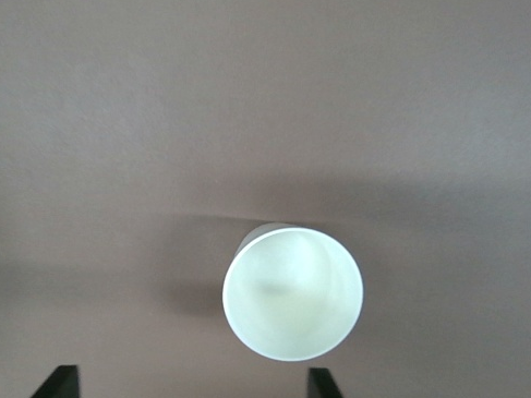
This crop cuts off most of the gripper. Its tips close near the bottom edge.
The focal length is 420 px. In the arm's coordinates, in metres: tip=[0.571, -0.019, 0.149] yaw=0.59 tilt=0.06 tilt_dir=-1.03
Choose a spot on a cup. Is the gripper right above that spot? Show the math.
Cup: at (292, 284)
Going straight down, the gripper lands at: (206, 285)
Offset right in the image: about 0.065 m
Offset up in the image: about 0.000 m
Image right, in the arm's axes = (cos(yaw), sin(yaw)) = (cos(0.59), sin(0.59)) = (0.831, 0.556)
Image up, in the arm's axes = (-sin(yaw), cos(yaw)) = (-0.556, 0.831)
Move = offset right * image right + offset up * image up = 0.065 * (0.831, 0.556) + 0.000 * (-0.556, 0.831) = (0.054, 0.036) m
New position = tip + move = (0.571, -0.019) + (0.054, 0.036) = (0.625, 0.017) m
Distance to move = sqrt(0.054^2 + 0.036^2) = 0.065 m
Lined up (within 0.02 m)? 0.065 >= 0.02, so no
